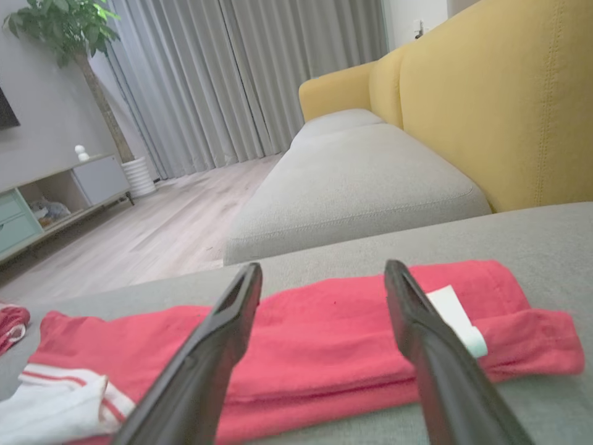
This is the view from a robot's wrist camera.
(1) Distance between pixel x=10, y=136 and pixel x=116, y=46 please
(in metres) Return JSON.
Solution: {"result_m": 1.69}
(2) Estimate the distance between the camera and pixel x=189, y=203. (in metres) Return JSON.
Solution: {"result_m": 2.52}
(3) In this image, which is closer: pixel x=161, y=240 or pixel x=116, y=46? Return JSON.
Solution: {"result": "pixel x=161, y=240"}
(4) How far would I have to move to get from pixel x=162, y=154 to pixel x=88, y=330 in a straight line in metres? Return JSON.
Solution: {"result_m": 3.94}
(5) What's the z-distance of pixel x=155, y=335 from the camera in metres? Return JSON.
Solution: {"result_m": 0.25}
